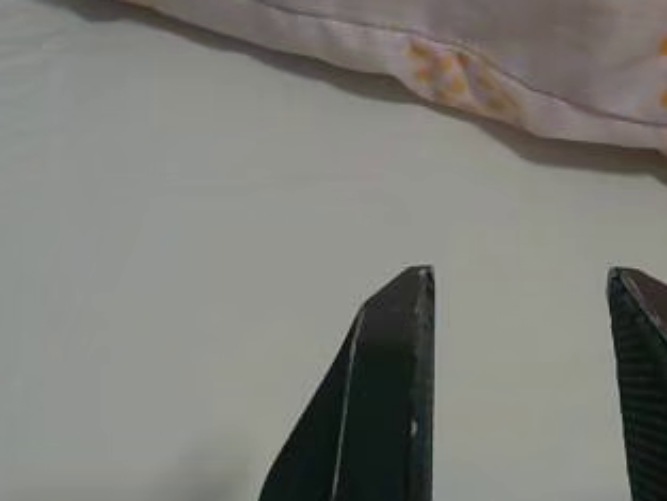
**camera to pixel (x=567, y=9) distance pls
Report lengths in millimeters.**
282 millimeters from the camera.

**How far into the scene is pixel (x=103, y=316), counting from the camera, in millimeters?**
Around 333 millimeters.

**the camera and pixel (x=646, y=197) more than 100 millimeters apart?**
Yes.

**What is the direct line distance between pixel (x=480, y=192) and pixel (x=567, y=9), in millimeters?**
About 87 millimeters.

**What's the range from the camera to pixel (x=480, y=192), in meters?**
Roughly 0.342 meters from the viewpoint.

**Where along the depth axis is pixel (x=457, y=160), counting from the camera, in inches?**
13.7 inches.

